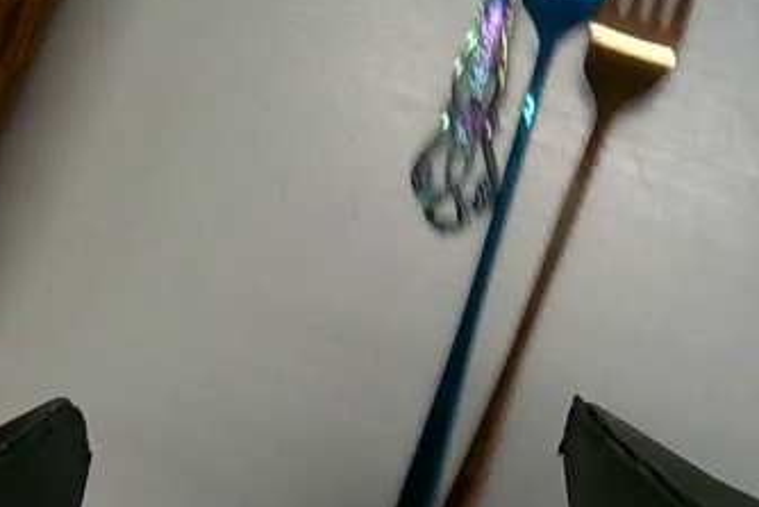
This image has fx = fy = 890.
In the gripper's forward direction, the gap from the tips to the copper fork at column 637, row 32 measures 14 cm.
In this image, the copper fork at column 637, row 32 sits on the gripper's right.
